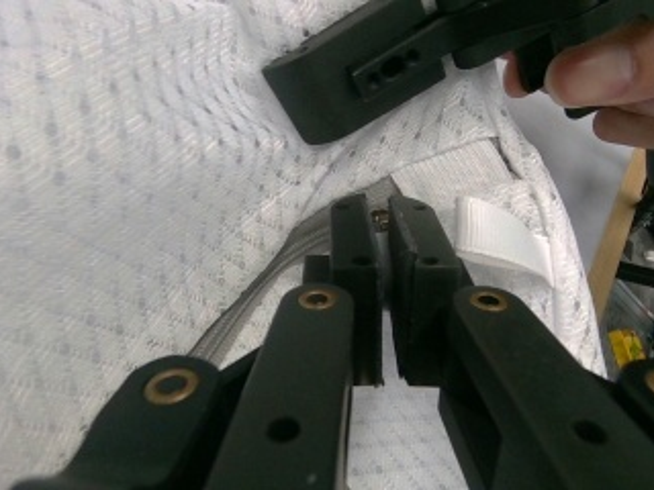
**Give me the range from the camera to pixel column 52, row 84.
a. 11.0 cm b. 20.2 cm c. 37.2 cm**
a

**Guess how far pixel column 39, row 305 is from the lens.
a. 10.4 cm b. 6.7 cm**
a

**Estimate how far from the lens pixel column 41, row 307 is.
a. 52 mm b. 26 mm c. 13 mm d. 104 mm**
d

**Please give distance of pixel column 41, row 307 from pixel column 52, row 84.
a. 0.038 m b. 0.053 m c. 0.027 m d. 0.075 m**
b

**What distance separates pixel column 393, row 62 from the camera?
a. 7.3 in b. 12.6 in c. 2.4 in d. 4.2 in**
d

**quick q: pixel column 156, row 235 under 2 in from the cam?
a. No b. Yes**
a

